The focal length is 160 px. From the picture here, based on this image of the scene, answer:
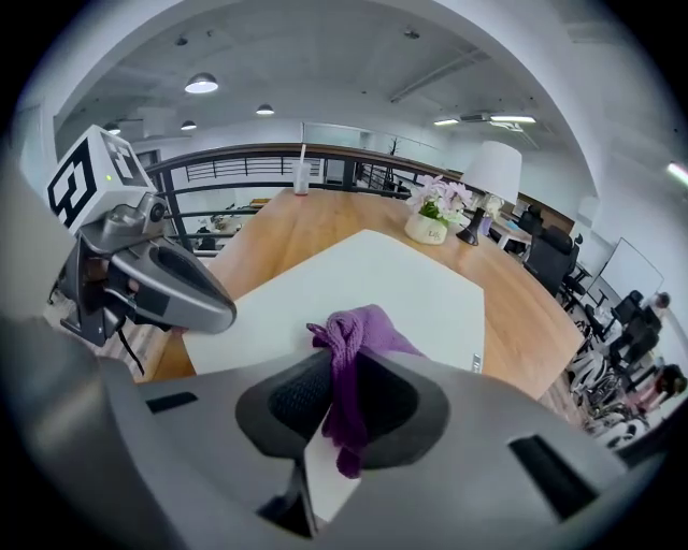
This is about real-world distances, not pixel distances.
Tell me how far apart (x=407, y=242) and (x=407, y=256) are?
0.692ft

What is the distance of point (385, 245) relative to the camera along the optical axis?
0.286m

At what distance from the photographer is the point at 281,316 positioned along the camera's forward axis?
0.149m

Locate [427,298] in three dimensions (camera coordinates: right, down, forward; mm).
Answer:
(104, 38, 196)

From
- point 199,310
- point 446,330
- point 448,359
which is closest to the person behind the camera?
point 199,310

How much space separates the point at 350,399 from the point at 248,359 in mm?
87

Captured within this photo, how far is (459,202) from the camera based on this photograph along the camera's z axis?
360 mm

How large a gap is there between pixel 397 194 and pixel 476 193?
2.163 feet

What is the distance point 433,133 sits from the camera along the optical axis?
4.363 metres

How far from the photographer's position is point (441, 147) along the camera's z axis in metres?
4.686

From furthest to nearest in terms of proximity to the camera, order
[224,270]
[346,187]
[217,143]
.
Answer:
[217,143]
[346,187]
[224,270]

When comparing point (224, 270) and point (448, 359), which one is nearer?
point (448, 359)

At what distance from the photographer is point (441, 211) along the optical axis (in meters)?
0.360

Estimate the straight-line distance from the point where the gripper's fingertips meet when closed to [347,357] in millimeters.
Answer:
13

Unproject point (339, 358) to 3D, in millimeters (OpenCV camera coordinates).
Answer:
(-5, 58, 96)

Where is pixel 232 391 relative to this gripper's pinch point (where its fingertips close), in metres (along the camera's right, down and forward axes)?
(-0.038, -0.004, -0.059)

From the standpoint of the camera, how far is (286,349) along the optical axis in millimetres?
132

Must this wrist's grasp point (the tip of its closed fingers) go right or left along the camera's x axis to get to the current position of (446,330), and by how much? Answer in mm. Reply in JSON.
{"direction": "right", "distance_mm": 120}

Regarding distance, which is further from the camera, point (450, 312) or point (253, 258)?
point (253, 258)

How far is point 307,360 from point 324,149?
997 mm

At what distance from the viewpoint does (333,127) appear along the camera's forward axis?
457.3cm

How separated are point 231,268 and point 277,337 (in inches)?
8.92

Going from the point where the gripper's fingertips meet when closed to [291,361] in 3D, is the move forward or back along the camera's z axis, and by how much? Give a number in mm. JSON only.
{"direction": "back", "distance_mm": 26}

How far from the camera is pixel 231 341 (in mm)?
119

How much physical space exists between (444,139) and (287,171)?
5.847m

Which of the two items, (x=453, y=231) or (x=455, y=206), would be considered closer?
(x=455, y=206)

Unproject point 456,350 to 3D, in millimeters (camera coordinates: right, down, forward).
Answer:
(114, 86, 140)
